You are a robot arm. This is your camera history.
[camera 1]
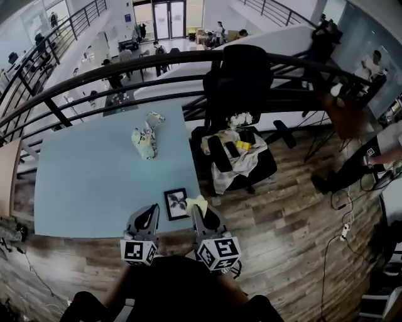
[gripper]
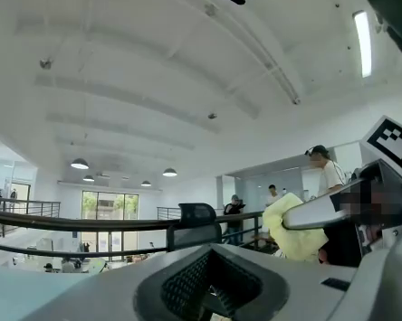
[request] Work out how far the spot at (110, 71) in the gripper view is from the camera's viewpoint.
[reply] ~2.28 m
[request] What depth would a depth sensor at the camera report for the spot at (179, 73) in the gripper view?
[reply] ~2.70 m
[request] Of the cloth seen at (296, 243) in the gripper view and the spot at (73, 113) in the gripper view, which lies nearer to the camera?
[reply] the cloth seen at (296, 243) in the gripper view
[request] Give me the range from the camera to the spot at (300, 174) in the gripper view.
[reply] ~3.88 m
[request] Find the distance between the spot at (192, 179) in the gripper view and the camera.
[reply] ~5.76 m
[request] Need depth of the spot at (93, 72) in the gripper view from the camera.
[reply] ~2.14 m
